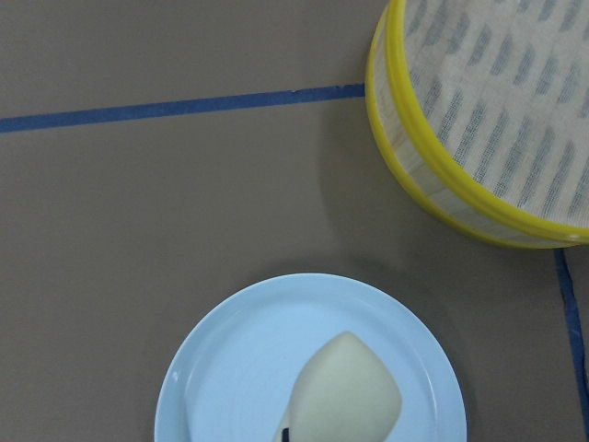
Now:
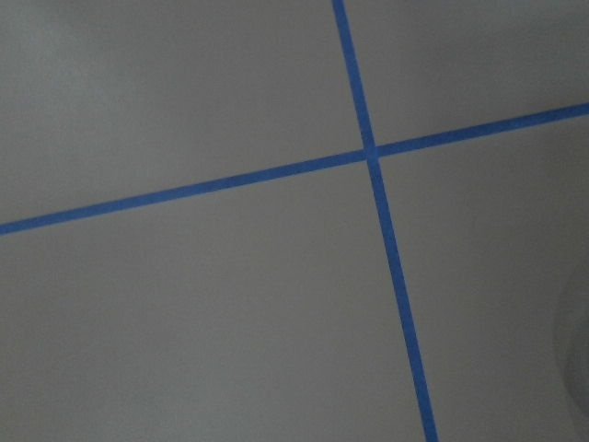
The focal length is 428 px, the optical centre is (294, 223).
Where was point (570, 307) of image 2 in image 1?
[147, 384]
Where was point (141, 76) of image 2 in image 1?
out of view
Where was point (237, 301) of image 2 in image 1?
out of view
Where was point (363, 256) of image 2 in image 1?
out of view
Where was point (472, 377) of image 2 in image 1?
out of view
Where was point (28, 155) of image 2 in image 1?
out of view
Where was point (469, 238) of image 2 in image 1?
[31, 294]
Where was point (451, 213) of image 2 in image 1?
[11, 261]
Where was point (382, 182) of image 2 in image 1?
out of view
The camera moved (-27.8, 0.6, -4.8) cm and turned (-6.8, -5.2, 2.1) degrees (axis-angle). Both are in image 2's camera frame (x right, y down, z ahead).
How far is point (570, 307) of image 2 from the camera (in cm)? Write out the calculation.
Same point in image 1: (147, 384)
Lens distortion: small
Without the rotation = (147, 384) rotated by (6.8, 5.2, -2.1) degrees = (198, 329)
Shift in x = 198 - 570 = -372 px
Pixels from centre = 198 - 294 = -96 px
Depth = (focal length * move right - pixels from centre * move ahead) / shift = (428 * (-27.8) - (-96) * (-4.8)) / (-372) = (-11898.4 - 460.8) / (-372) = -12359.2 / (-372) = 33.2 cm
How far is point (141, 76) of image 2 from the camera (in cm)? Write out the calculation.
Same point in image 1: out of view, so can't triangulate
Depth by eye: about 34.6 cm
